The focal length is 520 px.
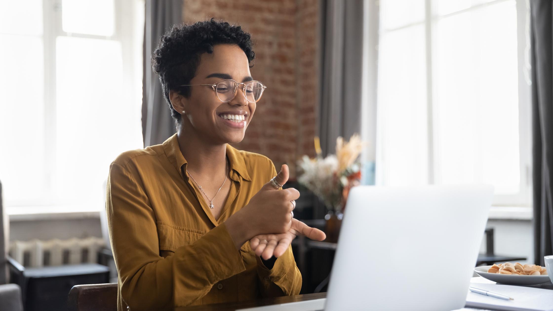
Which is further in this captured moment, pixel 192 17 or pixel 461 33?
pixel 192 17

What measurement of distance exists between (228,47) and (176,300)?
75cm

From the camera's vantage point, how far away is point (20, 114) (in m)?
4.04

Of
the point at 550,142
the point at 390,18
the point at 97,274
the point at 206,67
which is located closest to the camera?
the point at 206,67

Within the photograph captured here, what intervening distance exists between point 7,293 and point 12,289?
0.12 feet

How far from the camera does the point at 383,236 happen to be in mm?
842

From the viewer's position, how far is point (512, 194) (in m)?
3.33

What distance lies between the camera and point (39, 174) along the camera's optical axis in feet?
13.5

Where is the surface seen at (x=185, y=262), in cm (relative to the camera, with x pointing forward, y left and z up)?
(115, 20, -23)

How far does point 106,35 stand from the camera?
4336 millimetres

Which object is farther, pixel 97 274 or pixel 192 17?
pixel 192 17

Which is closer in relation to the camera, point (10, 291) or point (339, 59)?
point (10, 291)

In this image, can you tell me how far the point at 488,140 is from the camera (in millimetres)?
3410

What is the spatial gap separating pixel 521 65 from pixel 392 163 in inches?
47.5

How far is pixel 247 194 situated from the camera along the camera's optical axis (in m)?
1.56

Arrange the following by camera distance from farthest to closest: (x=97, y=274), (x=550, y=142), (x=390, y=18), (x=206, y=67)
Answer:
(x=390, y=18) → (x=97, y=274) → (x=550, y=142) → (x=206, y=67)

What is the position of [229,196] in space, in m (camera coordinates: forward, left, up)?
(1.51, 0.13, -0.12)

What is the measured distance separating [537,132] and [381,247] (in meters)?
2.49

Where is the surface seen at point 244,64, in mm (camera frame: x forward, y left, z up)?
(1523, 93, 264)

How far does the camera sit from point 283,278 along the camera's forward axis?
1345 millimetres

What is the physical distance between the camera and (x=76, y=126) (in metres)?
4.20

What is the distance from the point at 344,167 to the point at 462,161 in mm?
816

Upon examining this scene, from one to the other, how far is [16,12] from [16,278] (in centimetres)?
204
